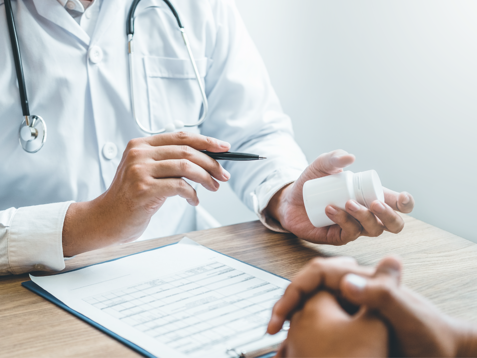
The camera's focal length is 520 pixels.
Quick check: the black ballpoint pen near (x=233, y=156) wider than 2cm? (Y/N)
N
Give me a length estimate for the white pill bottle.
8.9cm
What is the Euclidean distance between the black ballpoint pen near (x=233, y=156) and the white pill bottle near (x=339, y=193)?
13.4cm
